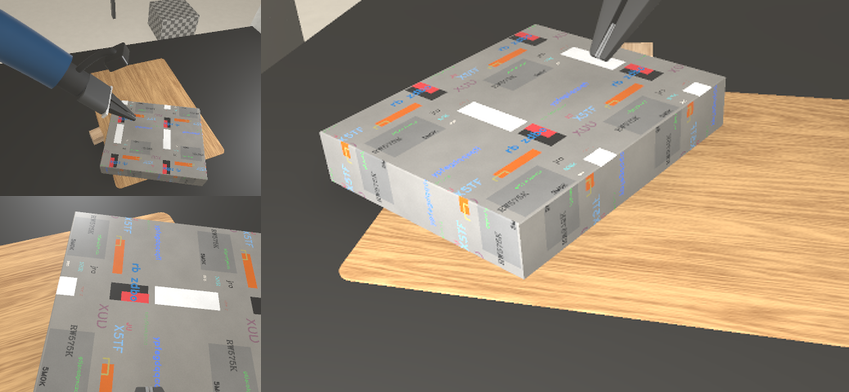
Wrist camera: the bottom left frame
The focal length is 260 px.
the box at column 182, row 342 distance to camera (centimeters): 19
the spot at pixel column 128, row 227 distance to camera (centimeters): 25
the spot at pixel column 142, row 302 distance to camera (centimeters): 21
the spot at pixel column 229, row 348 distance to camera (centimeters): 19
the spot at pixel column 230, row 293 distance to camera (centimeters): 22
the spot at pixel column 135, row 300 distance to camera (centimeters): 21
